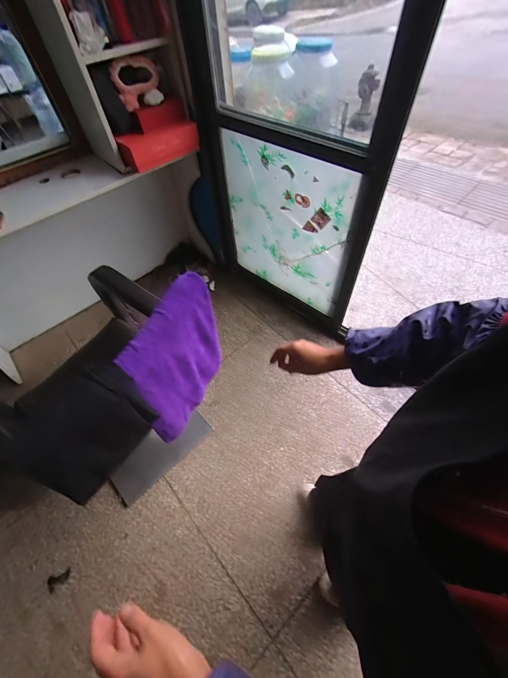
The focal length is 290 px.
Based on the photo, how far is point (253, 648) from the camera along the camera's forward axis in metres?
0.927

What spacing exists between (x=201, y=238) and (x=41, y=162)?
0.870 m

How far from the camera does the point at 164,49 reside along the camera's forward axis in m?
1.137

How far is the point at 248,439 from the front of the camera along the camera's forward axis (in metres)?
1.300

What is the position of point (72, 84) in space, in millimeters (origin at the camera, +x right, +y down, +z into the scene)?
(-721, -1007, 1145)

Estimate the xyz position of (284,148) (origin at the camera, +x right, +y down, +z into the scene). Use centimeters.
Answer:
(11.4, -71.3, 108.0)

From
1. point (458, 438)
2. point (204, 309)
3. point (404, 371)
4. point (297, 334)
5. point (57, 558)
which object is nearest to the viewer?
point (458, 438)

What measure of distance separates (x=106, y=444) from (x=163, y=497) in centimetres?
75.8

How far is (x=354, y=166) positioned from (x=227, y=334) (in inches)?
39.02

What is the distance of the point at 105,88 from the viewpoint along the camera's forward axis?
1097mm

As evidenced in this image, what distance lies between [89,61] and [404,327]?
139.4cm

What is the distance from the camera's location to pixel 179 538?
3.619 ft

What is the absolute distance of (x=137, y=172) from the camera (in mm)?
1243

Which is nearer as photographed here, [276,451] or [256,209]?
[276,451]

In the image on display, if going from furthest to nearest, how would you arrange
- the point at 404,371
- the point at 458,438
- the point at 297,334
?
1. the point at 297,334
2. the point at 404,371
3. the point at 458,438

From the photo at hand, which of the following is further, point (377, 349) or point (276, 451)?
point (276, 451)

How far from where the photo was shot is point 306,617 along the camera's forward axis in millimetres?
967

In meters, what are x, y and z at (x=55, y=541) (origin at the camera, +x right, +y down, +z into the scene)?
(-0.762, 0.776, 1.107)

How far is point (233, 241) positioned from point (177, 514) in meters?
1.477

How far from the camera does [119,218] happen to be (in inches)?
64.78

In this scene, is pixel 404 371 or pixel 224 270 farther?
pixel 224 270

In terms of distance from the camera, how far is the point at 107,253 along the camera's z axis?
173.0cm

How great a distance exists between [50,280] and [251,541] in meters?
1.666
